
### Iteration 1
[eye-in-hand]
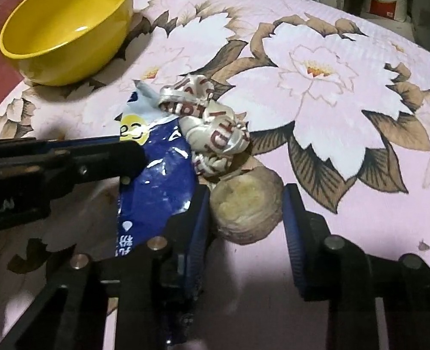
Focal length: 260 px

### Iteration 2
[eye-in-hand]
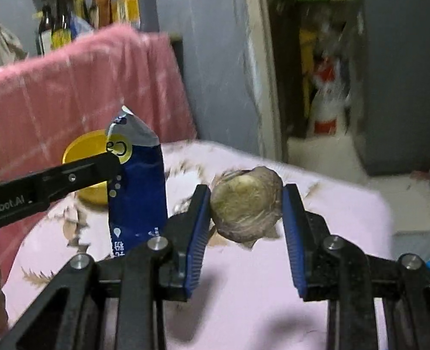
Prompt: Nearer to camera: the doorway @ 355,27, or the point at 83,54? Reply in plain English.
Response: Going with the point at 83,54.


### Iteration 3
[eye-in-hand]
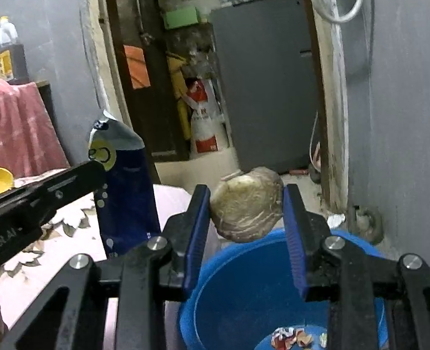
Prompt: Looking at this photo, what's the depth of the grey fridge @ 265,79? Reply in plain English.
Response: Estimated at 105.9 cm.

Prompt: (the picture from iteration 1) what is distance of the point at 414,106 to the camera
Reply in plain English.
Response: Maybe 11.1 cm.

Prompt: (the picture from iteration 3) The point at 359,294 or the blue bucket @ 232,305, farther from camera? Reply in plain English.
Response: Probably the blue bucket @ 232,305.

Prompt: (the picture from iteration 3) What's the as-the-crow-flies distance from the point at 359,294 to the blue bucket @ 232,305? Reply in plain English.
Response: Straight line: 38.6 cm.

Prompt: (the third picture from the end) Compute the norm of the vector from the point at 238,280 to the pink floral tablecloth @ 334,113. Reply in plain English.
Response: Straight line: 9.6 cm.

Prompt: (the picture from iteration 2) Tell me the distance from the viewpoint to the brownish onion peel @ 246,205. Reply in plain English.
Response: 11.4 cm from the camera.

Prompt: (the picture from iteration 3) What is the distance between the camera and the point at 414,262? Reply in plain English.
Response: Estimated at 6.0 cm.

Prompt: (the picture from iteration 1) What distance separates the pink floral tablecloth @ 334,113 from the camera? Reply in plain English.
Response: It's about 12.5 cm away.

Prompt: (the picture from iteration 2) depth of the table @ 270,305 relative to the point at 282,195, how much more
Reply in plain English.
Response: The gap is 10.7 cm.

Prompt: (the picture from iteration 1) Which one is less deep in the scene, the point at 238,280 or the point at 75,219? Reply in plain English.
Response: The nearer one is the point at 238,280.

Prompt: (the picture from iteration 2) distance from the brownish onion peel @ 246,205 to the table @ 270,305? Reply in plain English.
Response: Best guess: 16.2 cm.

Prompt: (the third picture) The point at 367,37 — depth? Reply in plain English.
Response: Its depth is about 60.7 cm.

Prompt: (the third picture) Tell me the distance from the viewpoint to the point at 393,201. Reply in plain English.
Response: Approximately 69.1 cm.

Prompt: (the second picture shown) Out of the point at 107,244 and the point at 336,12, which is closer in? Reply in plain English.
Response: The point at 107,244 is the nearer one.

